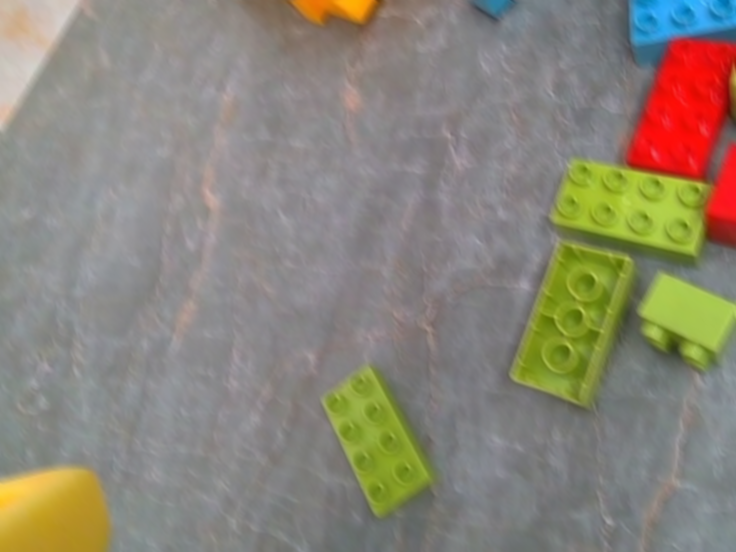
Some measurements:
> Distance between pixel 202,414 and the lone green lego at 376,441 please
Approximately 4.7 in.
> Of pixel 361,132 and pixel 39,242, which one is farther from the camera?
Pixel 39,242.
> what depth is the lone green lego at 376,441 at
Approximately 12.2 in.
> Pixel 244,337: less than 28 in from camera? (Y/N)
Y.
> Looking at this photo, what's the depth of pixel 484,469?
Approximately 11.4 in.
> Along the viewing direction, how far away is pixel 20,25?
Approximately 23.3 in.
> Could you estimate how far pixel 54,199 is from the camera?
Approximately 20.4 in.
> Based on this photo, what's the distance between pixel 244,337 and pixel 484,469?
Approximately 6.3 in.
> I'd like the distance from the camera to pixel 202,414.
Approximately 14.9 in.
